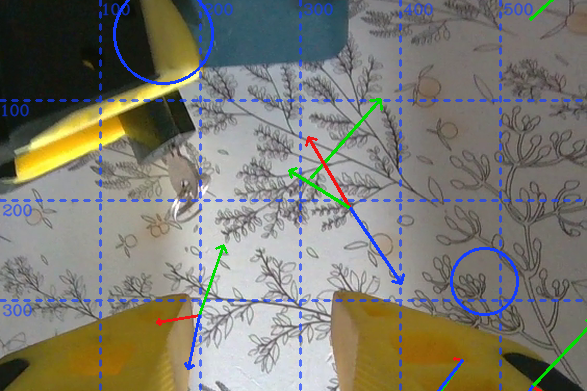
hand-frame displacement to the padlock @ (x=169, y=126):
3 cm left, 3 cm up and 5 cm forward
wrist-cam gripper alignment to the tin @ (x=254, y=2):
0 cm left and 6 cm up
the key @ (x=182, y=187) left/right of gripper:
left
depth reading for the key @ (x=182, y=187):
18 cm
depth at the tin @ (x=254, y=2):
13 cm
